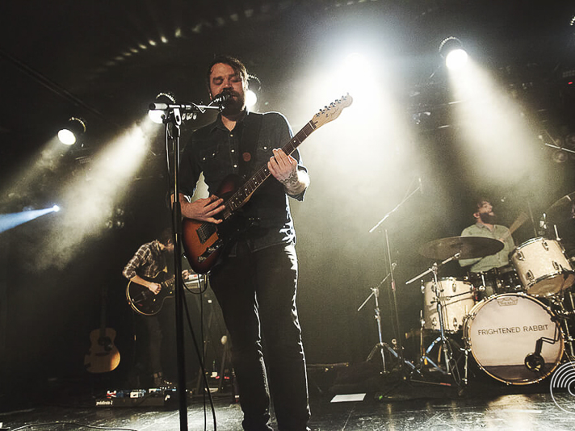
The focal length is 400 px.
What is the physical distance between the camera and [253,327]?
201cm

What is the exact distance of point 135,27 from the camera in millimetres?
4348

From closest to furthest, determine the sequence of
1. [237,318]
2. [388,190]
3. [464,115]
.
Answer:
[237,318] → [464,115] → [388,190]

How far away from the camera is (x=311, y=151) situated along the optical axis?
5980 millimetres

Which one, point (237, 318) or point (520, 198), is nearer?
point (237, 318)

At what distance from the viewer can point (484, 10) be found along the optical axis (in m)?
4.42

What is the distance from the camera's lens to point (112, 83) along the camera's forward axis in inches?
206

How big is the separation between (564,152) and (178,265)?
563cm

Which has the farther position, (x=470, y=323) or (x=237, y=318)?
(x=470, y=323)

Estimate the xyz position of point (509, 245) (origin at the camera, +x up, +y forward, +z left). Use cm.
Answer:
(-41, 541, -303)

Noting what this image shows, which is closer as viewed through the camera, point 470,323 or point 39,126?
point 470,323

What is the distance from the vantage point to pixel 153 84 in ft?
17.1

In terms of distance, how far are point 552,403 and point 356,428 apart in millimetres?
1581

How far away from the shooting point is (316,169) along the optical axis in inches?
240

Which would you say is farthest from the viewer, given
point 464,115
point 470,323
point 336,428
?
point 464,115

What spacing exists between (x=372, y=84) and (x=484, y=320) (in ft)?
10.0

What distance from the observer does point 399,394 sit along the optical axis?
375 cm

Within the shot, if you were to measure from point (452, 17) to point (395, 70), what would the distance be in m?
0.83

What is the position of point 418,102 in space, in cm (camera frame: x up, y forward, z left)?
(145, 508, -168)

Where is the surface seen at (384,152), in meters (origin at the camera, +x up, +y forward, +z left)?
(0.93, 5.86, -1.42)

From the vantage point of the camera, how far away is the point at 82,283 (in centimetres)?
660

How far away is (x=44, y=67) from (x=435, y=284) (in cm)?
527

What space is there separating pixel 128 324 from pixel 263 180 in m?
5.37
